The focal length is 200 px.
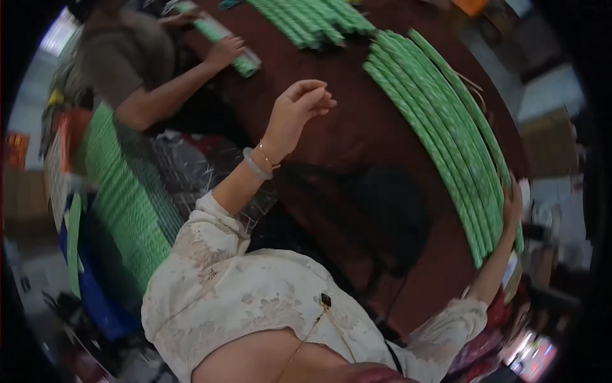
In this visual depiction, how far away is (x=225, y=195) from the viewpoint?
1.034 feet

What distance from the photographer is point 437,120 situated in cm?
38.2

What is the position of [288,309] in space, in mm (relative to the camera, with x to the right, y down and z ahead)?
(-13, 128, 192)

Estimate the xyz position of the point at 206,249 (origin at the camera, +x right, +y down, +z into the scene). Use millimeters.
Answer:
(-116, 67, 216)

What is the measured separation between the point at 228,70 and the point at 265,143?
0.38 m

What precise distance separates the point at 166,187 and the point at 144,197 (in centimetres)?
19.3

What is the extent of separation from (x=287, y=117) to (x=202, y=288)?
0.23 m

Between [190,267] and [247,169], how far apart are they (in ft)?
0.56

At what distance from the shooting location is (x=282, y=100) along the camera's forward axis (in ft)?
0.86

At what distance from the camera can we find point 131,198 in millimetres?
670

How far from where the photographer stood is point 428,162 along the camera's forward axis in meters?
0.41

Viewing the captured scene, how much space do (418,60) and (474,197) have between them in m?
0.40

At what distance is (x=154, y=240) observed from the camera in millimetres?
646

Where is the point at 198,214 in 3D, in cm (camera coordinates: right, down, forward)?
(-17.3, 3.2, 30.2)

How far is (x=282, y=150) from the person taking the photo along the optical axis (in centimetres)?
27.6

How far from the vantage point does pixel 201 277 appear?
6.47 inches

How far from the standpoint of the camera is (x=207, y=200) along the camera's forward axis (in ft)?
1.05

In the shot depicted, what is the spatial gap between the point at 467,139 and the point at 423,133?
133mm
